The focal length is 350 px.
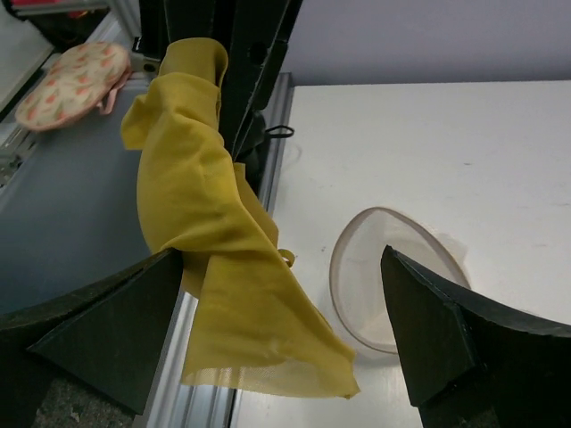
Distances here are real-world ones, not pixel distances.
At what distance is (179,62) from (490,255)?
1.562 ft

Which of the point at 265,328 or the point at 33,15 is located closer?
the point at 265,328

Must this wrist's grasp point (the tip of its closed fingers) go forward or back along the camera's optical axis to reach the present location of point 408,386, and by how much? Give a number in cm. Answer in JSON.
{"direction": "back", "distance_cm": 3.4}

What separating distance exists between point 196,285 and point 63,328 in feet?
0.249

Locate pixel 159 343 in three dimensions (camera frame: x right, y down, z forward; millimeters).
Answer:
(-48, 47, 126)

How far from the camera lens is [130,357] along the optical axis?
0.339ft

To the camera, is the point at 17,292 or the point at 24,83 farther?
the point at 24,83

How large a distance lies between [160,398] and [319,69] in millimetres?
658

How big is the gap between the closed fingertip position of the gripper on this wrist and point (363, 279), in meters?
0.320

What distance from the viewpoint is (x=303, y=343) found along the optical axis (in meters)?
0.134

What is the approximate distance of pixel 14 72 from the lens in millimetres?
2314

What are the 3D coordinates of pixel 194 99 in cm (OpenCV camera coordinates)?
(-4.0, -4.5, 14.0)

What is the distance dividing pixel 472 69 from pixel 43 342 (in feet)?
2.719

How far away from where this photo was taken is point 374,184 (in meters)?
0.571

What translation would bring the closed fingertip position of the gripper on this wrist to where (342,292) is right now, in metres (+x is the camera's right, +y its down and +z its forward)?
(0.065, 0.077, 0.272)

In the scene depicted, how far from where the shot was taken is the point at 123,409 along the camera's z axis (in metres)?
0.099

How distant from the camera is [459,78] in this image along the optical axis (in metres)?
0.730

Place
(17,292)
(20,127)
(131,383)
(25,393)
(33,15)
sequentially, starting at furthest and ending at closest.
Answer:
1. (33,15)
2. (20,127)
3. (17,292)
4. (131,383)
5. (25,393)

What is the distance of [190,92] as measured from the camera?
140 millimetres

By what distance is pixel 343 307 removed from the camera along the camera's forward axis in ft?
1.427

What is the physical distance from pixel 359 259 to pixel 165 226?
0.314 meters

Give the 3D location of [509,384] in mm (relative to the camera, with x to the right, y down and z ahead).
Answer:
(38, 30, 61)

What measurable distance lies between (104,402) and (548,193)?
617mm

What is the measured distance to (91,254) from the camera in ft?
1.799

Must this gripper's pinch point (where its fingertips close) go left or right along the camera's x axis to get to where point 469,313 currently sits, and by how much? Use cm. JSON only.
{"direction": "right", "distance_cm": 4.6}

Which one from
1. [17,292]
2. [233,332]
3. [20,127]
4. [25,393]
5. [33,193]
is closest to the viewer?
[25,393]

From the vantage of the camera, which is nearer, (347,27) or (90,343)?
(90,343)
